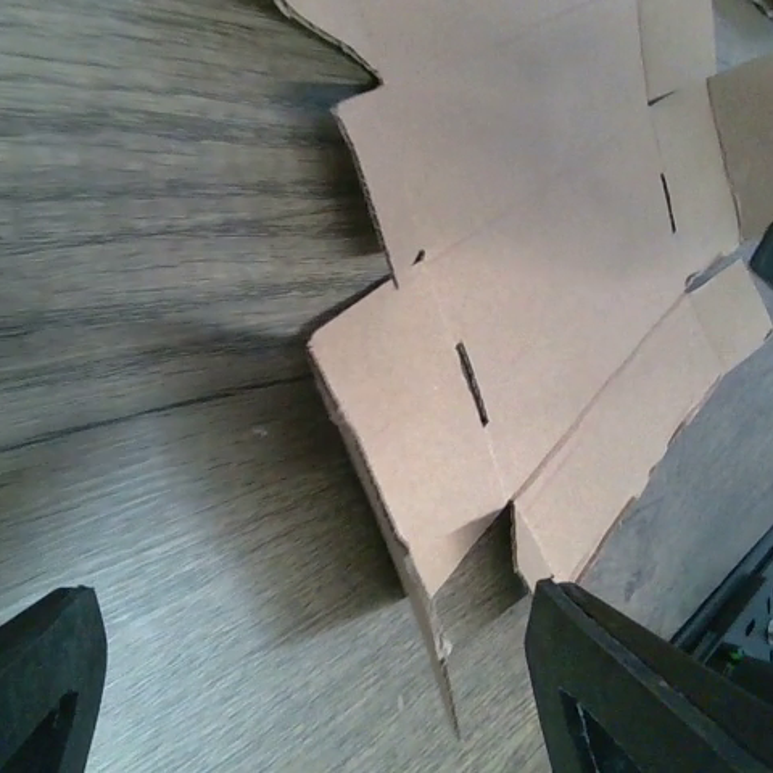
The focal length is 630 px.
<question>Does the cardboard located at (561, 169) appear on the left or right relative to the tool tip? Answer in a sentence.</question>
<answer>Relative to the gripper, the cardboard located at (561, 169) is on the right.</answer>
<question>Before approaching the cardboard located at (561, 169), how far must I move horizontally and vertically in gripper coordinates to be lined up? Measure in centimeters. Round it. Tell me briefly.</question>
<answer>Go 9 centimeters right and 5 centimeters up.</answer>
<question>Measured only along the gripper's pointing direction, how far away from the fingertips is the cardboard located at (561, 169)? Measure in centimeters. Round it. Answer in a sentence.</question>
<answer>The fingertips would come level with the cardboard located at (561, 169) after a forward move of 18 centimeters.</answer>
